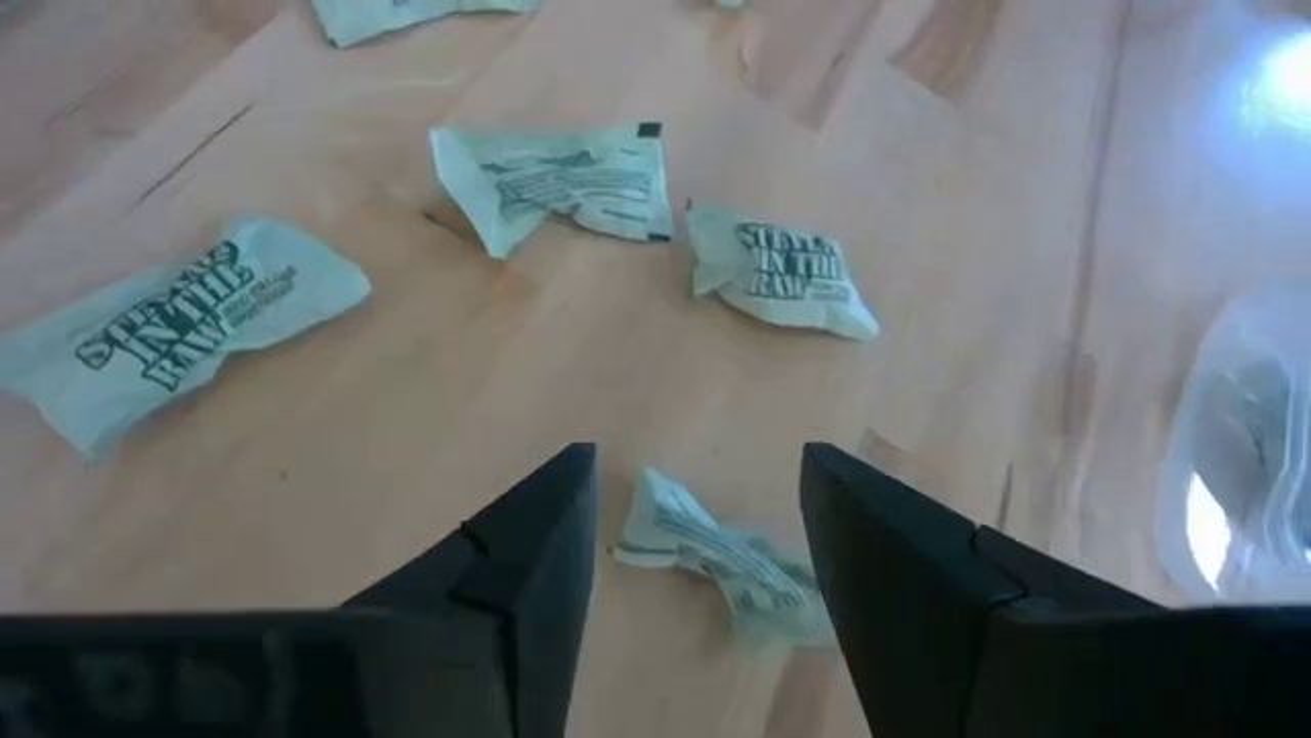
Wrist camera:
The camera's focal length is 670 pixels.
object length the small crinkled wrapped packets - 2 inches.
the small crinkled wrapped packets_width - 1 inch.
